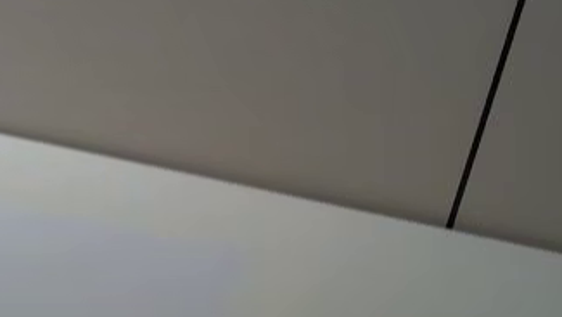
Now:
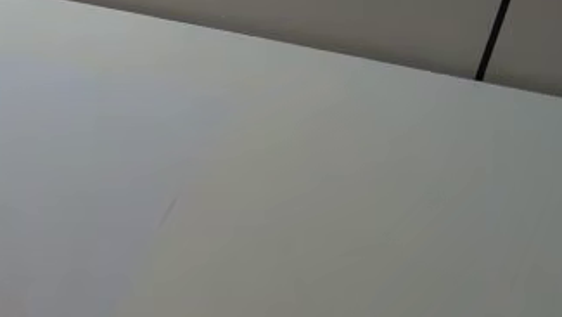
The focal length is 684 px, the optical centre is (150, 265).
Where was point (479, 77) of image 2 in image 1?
[450, 225]
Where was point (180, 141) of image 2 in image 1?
[204, 294]
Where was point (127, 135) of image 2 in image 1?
[158, 289]
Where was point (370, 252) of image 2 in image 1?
out of view
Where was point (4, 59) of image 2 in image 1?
[40, 213]
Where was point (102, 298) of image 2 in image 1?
out of view
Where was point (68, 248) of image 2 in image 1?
out of view
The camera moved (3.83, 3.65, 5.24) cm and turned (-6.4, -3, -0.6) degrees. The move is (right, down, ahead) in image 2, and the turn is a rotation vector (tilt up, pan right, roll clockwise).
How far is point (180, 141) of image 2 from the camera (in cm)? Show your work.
Match in image 1: (204, 294)
Lens distortion: small
With the camera's turn undone = (204, 294) rotated by (6.4, 3, 0.6) degrees = (240, 218)
Parallax in y = 218 - 141 = 77 px
Pixels from centre = 218 - 265 = -47 px
Depth = (focal length * move down - pixels from centre * move ahead) / parallax = (684 * 3.65 - (-47) * 5.24) / 77 = (2496.6 - (-246.28)) / 77 = 2742.88 / 77 = 35.6 cm
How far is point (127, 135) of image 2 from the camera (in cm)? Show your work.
Match in image 1: (158, 289)
Lens distortion: small
With the camera's turn undone = (158, 289) rotated by (6.4, 3, 0.6) degrees = (194, 213)
Parallax in y = 213 - 135 = 78 px
Pixels from centre = 213 - 265 = -52 px
Depth = (focal length * move down - pixels from centre * move ahead) / parallax = (684 * 3.65 - (-52) * 5.24) / 78 = (2496.6 - (-272.48)) / 78 = 2769.08 / 78 = 35.5 cm
